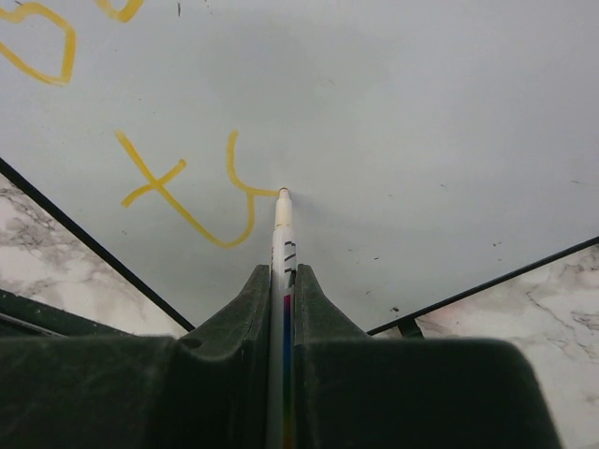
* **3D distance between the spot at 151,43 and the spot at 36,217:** 11.6 inches
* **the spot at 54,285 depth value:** 13.4 inches
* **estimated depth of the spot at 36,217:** 13.6 inches
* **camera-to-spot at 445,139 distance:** 7.1 inches
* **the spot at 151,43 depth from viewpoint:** 5.3 inches
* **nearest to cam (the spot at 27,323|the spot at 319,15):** The spot at 319,15
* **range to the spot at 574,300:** 10.1 inches
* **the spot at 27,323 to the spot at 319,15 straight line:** 15.1 inches
